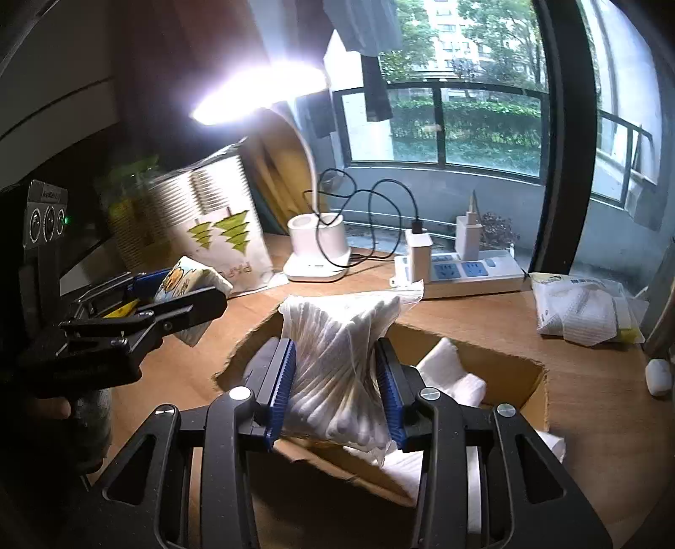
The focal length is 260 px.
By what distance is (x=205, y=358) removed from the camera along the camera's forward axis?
0.994 feet

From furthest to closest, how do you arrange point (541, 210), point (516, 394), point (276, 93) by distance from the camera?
1. point (541, 210)
2. point (276, 93)
3. point (516, 394)

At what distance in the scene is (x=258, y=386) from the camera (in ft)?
0.28

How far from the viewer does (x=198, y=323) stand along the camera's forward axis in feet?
0.42

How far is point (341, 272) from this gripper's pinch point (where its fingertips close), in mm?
271

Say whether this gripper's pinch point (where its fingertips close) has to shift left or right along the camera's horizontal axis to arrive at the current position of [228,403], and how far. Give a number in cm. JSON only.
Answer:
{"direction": "left", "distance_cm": 3.5}

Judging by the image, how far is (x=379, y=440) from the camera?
0.256 feet

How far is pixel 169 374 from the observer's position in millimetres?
283

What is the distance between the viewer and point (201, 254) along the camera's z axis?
338 millimetres

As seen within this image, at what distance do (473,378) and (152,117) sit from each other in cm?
57.1

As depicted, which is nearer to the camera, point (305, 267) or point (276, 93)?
point (276, 93)

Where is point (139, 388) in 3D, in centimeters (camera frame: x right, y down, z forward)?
(-27.1, 15.7, 26.3)

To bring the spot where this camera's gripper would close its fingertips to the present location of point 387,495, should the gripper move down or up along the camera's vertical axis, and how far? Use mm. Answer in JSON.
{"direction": "down", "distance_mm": 89}

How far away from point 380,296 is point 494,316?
252mm

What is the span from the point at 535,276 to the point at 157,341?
42.6 cm

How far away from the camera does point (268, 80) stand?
0.19 metres

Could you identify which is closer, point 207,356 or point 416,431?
point 416,431

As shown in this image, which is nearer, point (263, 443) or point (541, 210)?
point (263, 443)

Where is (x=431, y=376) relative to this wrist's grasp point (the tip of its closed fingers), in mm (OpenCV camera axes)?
(73, 39, 48)

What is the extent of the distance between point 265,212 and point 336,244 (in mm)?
200

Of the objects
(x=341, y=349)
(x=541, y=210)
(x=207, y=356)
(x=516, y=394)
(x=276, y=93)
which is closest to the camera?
(x=341, y=349)

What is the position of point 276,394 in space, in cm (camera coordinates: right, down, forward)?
(-1.9, 4.0, 8.0)

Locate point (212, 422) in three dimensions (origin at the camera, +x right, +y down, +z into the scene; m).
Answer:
(-0.035, 0.042, 0.061)

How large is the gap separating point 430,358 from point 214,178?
1.064 feet

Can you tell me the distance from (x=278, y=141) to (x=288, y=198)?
11.5 cm

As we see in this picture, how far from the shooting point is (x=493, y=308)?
0.29 metres

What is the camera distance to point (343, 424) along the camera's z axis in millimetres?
81
